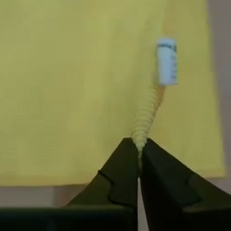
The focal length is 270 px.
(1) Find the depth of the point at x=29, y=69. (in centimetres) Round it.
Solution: I'd say 16 cm.
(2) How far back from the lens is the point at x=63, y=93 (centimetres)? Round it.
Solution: About 17 cm.
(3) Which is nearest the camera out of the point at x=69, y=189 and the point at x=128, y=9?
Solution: the point at x=69, y=189
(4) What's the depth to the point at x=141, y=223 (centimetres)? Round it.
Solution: About 17 cm from the camera.
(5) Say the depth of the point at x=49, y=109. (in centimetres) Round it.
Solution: Close to 16 cm.
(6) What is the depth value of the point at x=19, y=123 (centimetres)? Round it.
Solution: 16 cm from the camera.
